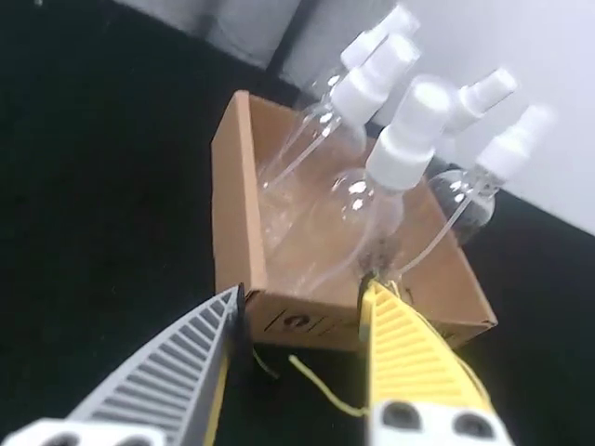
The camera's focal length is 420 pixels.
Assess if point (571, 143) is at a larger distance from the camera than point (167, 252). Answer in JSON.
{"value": true}
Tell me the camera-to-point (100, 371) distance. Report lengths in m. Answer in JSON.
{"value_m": 0.182}
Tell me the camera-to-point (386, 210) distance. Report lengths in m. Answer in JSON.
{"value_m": 0.177}
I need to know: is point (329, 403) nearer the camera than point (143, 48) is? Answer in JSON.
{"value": true}
